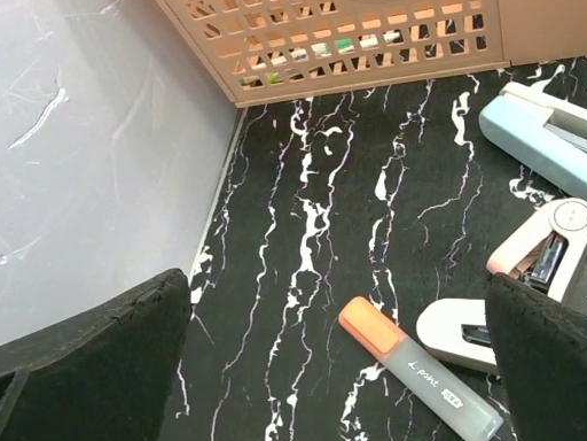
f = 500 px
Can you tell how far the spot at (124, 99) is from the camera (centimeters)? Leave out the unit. 40.0
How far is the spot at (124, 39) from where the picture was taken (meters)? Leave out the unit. 0.401
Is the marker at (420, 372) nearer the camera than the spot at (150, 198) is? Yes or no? yes
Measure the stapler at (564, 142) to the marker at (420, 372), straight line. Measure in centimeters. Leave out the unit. 17.0
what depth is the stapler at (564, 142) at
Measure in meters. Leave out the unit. 0.298
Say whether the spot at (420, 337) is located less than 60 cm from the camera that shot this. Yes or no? yes
